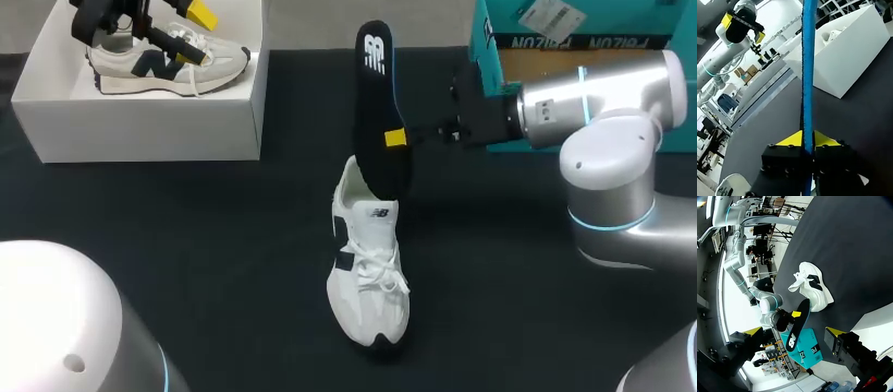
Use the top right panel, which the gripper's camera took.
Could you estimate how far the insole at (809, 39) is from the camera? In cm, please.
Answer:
~7.3 cm.
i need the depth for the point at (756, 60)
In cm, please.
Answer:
~410.3 cm.
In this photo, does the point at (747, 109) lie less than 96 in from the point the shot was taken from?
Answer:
Yes.
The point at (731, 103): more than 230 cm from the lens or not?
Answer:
Yes.
